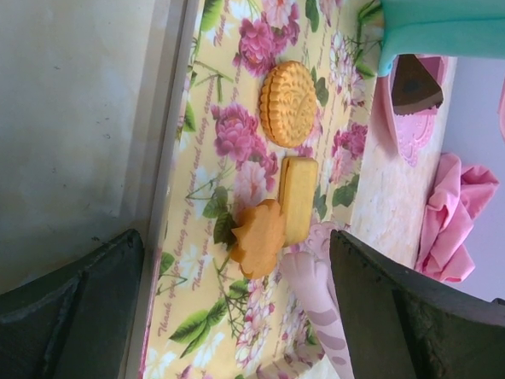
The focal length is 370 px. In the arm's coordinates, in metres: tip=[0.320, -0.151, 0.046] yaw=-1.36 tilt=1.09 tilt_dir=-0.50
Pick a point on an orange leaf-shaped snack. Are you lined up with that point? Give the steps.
Orange leaf-shaped snack: at (262, 220)
Spot straight below the gripper: (181, 227)
Error right in the picture ≈ 0.044 m
Error up in the picture ≈ -0.002 m
Picture right, in the arm's axes = (cos(yaw), sin(yaw)) = (cos(-1.36), sin(-1.36)) = (0.209, -0.978)
Picture up, in the arm's axes = (-sin(yaw), cos(yaw)) = (0.978, 0.209)
Move = error right · picture right + error up · picture up = 0.044 · (0.209, -0.978) + (-0.002) · (0.978, 0.209) = (0.007, -0.043) m
Target = tip + move = (0.320, -0.151) + (0.007, -0.043) = (0.327, -0.194) m
Distance to move = √(0.007² + (-0.043)²) = 0.044 m
Lined up (within 0.02 m)? 0.044 ≥ 0.02, so no
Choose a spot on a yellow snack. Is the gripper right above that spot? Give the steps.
Yellow snack: at (299, 168)
Spot straight below the gripper: (181, 227)
Error right in the picture ≈ 0.096 m
Error up in the picture ≈ 0.022 m
Picture right, in the arm's axes = (cos(yaw), sin(yaw)) = (cos(-1.36), sin(-1.36)) = (0.209, -0.978)
Picture up, in the arm's axes = (-sin(yaw), cos(yaw)) = (0.978, 0.209)
Move = error right · picture right + error up · picture up = 0.096 · (0.209, -0.978) + 0.022 · (0.978, 0.209) = (0.042, -0.089) m
Target = tip + move = (0.320, -0.151) + (0.042, -0.089) = (0.362, -0.240) m
Distance to move = √(0.042² + (-0.089)²) = 0.098 m
Lined up (within 0.02 m)? 0.098 ≥ 0.02, so no
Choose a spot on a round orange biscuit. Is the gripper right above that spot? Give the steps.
Round orange biscuit: at (287, 101)
Spot straight below the gripper: (181, 227)
Error right in the picture ≈ 0.066 m
Error up in the picture ≈ 0.061 m
Picture right, in the arm's axes = (cos(yaw), sin(yaw)) = (cos(-1.36), sin(-1.36)) = (0.209, -0.978)
Picture up, in the arm's axes = (-sin(yaw), cos(yaw)) = (0.978, 0.209)
Move = error right · picture right + error up · picture up = 0.066 · (0.209, -0.978) + 0.061 · (0.978, 0.209) = (0.073, -0.052) m
Target = tip + move = (0.320, -0.151) + (0.073, -0.052) = (0.393, -0.203) m
Distance to move = √(0.073² + (-0.052)²) = 0.090 m
Lined up (within 0.02 m)? 0.090 ≥ 0.02, so no
